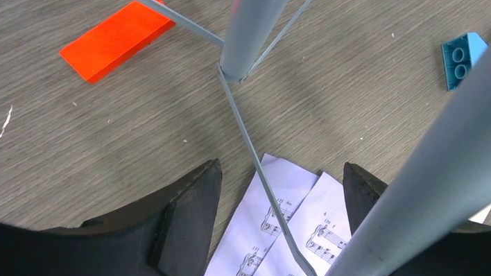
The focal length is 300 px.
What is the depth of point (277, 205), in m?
0.239
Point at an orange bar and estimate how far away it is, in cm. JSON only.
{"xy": [121, 35], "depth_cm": 20.6}
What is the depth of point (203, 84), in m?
0.232
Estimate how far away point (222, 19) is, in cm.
23.9
